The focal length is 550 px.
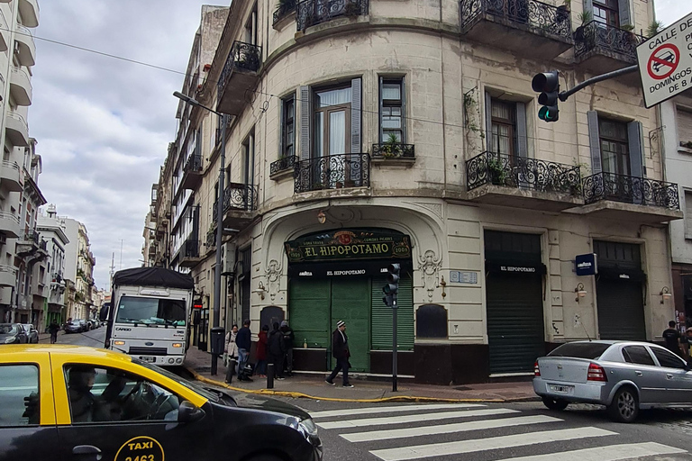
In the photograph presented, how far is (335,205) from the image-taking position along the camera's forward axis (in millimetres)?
15633

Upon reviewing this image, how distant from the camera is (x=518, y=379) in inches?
625

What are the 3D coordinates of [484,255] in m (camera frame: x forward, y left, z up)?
(15.84, -3.95, -0.71)

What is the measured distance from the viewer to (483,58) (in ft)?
54.6

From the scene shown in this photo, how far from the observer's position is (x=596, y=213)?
17.3 metres

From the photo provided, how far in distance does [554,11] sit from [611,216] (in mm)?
6689

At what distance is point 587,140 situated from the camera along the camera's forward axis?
17.9 metres

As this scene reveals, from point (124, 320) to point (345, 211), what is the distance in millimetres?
7504

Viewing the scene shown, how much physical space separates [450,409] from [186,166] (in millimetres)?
25311

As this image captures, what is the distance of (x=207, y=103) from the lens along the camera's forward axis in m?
30.3

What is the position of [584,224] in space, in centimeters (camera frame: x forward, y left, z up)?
(1756, -755, 19)

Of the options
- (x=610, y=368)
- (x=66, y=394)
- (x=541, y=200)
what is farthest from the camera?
(x=541, y=200)

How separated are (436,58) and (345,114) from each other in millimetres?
3085

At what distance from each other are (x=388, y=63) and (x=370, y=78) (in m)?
0.68

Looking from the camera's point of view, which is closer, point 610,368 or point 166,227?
point 610,368

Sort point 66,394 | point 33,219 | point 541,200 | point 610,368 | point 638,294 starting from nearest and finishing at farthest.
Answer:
point 66,394 < point 610,368 < point 541,200 < point 638,294 < point 33,219

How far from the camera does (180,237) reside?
3984cm

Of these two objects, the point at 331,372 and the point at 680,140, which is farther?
the point at 680,140

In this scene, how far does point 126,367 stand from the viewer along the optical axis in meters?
4.52

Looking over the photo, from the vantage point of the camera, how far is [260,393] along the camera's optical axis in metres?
13.2

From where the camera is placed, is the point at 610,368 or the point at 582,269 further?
the point at 582,269

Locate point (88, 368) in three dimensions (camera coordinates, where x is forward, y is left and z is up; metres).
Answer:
(4.36, 2.02, -1.09)

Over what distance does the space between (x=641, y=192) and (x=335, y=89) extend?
1034 cm
